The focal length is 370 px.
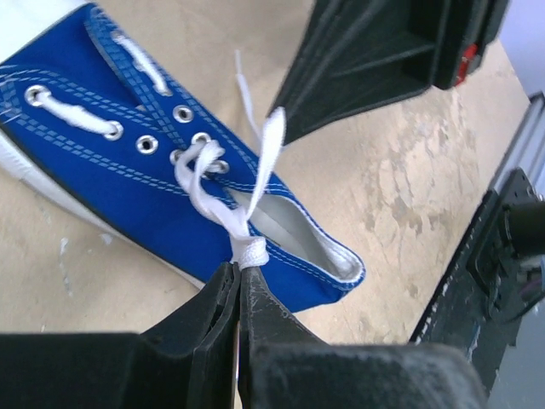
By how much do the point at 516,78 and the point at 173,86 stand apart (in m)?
0.601

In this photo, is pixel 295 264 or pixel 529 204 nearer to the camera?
pixel 295 264

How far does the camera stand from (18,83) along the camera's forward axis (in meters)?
0.155

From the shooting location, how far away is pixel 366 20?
14.5cm

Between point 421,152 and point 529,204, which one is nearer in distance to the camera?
point 421,152

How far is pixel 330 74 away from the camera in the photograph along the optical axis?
0.158 m

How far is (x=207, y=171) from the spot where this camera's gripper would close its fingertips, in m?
0.063

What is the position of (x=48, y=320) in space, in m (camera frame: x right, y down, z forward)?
(-0.112, 0.058, 0.176)

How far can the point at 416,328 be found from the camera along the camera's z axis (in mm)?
340

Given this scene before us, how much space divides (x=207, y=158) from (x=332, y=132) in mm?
170

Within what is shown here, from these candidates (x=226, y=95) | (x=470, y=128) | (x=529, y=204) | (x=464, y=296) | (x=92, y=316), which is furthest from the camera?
(x=470, y=128)

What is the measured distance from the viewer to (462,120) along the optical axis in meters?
0.457

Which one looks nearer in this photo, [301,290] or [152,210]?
[152,210]

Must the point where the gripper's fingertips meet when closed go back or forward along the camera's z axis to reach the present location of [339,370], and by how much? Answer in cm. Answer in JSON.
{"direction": "back", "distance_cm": 11.6}

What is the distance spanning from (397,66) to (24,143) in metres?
0.177

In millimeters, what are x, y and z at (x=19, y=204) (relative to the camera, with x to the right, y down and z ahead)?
(-127, 0, 178)

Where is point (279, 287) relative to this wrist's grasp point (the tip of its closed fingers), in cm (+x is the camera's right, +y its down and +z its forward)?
(1.7, 2.0, 5.7)

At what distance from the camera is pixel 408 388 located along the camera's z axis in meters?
0.030

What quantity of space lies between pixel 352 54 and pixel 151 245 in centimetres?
13.1

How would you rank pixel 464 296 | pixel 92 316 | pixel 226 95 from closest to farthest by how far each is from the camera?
pixel 92 316
pixel 226 95
pixel 464 296

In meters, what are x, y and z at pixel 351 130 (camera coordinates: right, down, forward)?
(0.071, -0.066, 0.333)

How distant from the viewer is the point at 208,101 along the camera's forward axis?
253 millimetres

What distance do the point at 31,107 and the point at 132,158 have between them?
0.156 feet

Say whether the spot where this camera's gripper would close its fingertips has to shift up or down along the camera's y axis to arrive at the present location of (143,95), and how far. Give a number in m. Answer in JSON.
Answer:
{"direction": "up", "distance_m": 0.078}

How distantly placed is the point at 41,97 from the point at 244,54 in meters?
0.160

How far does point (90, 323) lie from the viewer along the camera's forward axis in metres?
0.187

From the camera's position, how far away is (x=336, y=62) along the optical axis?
0.155 m
